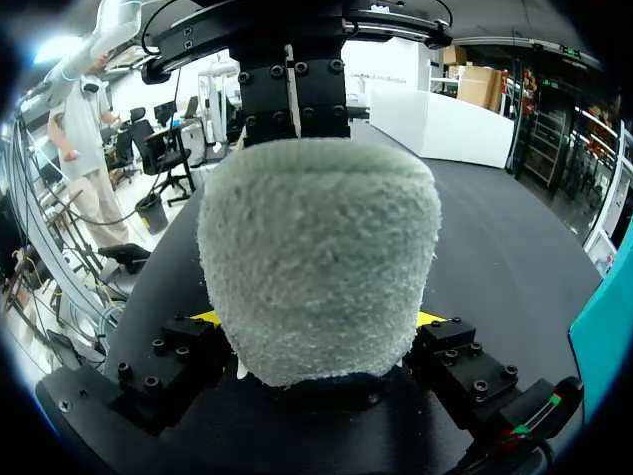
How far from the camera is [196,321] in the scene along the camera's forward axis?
0.073 m

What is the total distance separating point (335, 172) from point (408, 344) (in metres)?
0.064

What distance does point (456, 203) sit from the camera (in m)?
0.236

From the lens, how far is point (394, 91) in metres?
0.412

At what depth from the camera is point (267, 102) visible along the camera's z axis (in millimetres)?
76

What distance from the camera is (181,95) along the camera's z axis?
2894 millimetres

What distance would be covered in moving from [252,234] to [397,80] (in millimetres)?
4747

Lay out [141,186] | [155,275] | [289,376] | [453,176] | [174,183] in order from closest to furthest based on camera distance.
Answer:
[289,376]
[155,275]
[453,176]
[174,183]
[141,186]

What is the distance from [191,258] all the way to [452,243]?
24.9cm

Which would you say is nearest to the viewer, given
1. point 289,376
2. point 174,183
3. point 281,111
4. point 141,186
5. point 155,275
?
point 289,376

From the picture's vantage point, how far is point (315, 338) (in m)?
0.052

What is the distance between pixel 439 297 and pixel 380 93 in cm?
60.8

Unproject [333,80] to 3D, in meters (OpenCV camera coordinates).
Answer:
(0.007, -0.066, 0.071)

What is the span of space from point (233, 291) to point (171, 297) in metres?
0.132

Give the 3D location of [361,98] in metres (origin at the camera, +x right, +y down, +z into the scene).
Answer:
(0.391, -1.221, 1.541)

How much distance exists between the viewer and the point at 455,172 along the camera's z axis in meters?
0.327

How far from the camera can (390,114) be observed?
1.556 ft

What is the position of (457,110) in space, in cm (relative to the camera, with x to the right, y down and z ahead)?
(28.6, -25.8, 30.1)

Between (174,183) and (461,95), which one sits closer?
(174,183)

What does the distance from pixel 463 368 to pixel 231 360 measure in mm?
98

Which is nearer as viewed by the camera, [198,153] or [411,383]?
[411,383]

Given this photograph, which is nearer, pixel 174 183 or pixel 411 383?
pixel 411 383

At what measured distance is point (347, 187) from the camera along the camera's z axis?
4.3 centimetres
